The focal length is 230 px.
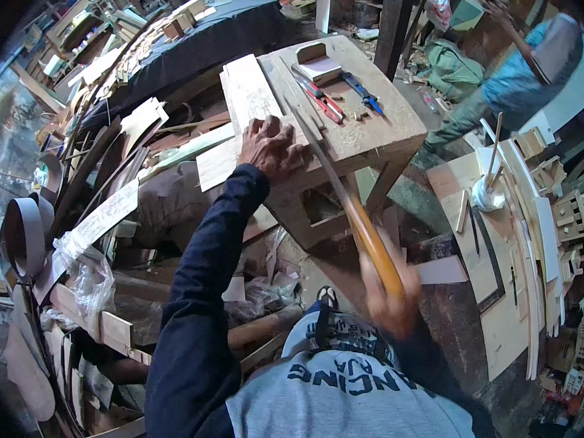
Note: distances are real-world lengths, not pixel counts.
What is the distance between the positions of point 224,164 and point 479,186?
1.915 ft

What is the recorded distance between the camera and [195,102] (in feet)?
5.23

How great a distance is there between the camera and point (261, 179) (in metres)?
0.36

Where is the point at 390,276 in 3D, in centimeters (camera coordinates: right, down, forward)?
(11.4, 6.7, 23.6)

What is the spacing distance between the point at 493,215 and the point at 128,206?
1.03 meters

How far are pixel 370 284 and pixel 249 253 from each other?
1258 millimetres

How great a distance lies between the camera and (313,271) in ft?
4.31

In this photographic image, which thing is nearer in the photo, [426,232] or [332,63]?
[332,63]

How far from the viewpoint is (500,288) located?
36.2 cm

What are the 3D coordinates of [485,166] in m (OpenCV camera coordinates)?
(0.517, -0.149, 0.422)

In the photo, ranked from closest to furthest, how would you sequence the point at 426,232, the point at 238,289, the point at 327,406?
the point at 327,406 → the point at 238,289 → the point at 426,232

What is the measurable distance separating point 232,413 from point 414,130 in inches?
21.87

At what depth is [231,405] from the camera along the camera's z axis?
15.3 centimetres

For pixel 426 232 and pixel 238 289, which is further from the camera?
pixel 426 232

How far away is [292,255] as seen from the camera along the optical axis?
136.9 cm

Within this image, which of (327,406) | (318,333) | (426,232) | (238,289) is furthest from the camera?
(426,232)

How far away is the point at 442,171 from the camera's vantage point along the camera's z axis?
461mm

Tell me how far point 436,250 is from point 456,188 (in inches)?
22.00

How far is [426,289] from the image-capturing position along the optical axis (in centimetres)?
114.9

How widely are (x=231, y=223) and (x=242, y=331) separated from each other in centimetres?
76.0

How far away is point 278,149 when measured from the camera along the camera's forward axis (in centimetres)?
37.8

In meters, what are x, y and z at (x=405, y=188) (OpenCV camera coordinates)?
(0.731, -0.202, 1.317)
